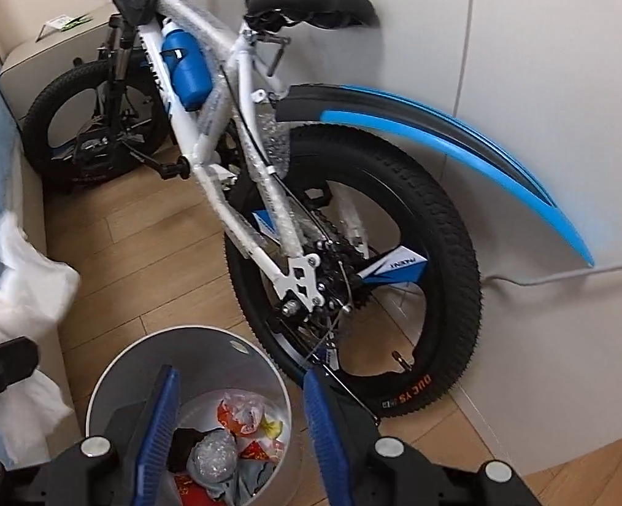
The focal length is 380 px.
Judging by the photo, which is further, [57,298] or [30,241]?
[30,241]

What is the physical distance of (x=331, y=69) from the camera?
52.7 centimetres

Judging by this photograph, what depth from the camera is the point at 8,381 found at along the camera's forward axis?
4.36 inches

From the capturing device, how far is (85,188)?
3.307 ft

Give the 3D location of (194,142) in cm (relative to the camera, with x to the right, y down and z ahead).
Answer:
(-20.0, -19.8, 62.5)

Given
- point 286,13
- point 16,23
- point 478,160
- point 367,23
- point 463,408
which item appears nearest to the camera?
point 478,160

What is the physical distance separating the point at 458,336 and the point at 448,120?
23.1cm

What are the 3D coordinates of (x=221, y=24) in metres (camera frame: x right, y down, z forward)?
(-0.121, -0.358, 0.501)

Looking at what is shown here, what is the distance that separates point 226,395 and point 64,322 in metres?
0.448

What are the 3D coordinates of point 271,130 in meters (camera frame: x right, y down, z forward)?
(-0.045, -0.154, 0.456)

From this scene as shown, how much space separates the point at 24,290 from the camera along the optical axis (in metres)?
0.146

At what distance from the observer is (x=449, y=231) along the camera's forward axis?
37.6 cm

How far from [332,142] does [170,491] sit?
0.542 meters

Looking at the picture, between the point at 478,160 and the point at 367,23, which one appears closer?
the point at 478,160

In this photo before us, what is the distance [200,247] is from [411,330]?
506mm

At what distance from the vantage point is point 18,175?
0.646 m

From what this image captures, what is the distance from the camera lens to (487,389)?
524 millimetres

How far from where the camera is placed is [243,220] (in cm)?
55.0

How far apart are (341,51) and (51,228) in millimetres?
917

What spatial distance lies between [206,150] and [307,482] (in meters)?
0.584

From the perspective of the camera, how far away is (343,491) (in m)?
0.071

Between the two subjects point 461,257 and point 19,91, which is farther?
point 19,91

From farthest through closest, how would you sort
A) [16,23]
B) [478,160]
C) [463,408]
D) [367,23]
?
[16,23]
[463,408]
[367,23]
[478,160]
